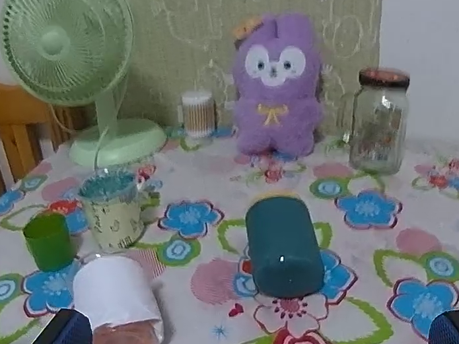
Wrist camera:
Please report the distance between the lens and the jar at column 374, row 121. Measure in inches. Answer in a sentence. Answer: The z-distance from the camera to the jar at column 374, row 121 is 20.9 inches.
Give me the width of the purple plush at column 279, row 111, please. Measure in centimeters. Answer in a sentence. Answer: The estimated width of the purple plush at column 279, row 111 is 12.2 centimeters.
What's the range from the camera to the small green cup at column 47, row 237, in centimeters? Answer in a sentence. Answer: In this image, the depth of the small green cup at column 47, row 237 is roughly 37.8 centimeters.
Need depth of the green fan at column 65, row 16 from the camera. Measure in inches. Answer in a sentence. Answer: The green fan at column 65, row 16 lies at roughly 18.0 inches from the camera.
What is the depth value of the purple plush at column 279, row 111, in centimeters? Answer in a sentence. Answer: In this image, the depth of the purple plush at column 279, row 111 is roughly 59.1 centimeters.
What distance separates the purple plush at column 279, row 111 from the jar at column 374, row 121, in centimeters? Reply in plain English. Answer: Straight-line distance, the purple plush at column 279, row 111 to the jar at column 374, row 121: 14.2 centimeters.
